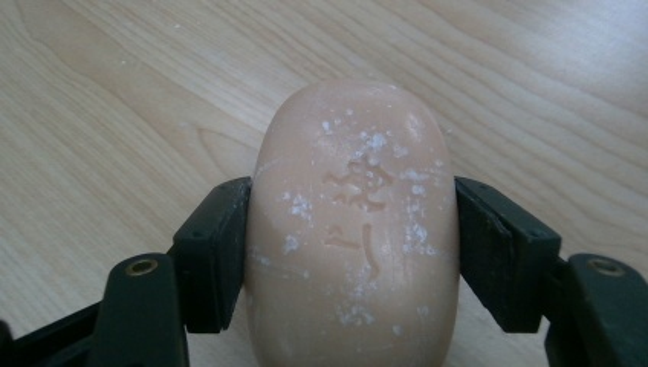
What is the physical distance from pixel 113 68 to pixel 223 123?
0.197 feet

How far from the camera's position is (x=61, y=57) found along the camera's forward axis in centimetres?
15.1

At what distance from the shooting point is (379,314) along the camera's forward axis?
64mm

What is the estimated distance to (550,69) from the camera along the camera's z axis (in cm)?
14.5

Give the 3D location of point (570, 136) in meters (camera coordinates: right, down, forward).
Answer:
(0.101, -0.019, 0.134)

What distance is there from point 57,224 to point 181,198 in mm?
47

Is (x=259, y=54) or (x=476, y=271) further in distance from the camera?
(x=259, y=54)

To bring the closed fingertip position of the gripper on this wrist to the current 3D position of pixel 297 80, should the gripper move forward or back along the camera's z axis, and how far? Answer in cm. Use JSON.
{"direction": "forward", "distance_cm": 3.2}

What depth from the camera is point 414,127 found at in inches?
3.04

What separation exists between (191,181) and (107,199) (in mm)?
33

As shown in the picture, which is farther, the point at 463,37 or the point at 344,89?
the point at 463,37

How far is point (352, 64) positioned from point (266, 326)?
11.6 centimetres

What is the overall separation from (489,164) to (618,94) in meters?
0.068

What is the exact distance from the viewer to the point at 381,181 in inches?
2.82

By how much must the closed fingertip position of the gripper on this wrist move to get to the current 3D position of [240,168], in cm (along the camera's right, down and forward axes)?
(-4.1, -1.2, 1.9)

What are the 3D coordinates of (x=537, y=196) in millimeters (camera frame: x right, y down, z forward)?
(81, 5, 126)

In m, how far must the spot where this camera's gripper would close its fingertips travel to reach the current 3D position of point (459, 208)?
0.038

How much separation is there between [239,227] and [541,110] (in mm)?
133

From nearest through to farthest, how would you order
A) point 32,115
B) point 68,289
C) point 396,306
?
point 396,306, point 68,289, point 32,115

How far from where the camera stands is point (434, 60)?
0.147 metres

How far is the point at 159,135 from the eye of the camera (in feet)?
0.448

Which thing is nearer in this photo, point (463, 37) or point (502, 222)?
point (502, 222)

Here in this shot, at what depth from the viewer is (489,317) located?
11.2 cm

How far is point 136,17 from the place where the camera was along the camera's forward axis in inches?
6.22

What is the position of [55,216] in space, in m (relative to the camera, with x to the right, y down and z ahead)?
(-0.102, 0.013, 0.126)

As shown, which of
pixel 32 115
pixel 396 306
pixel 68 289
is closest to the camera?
pixel 396 306

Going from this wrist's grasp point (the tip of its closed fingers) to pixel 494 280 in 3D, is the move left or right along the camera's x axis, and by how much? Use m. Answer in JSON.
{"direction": "right", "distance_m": 0.029}
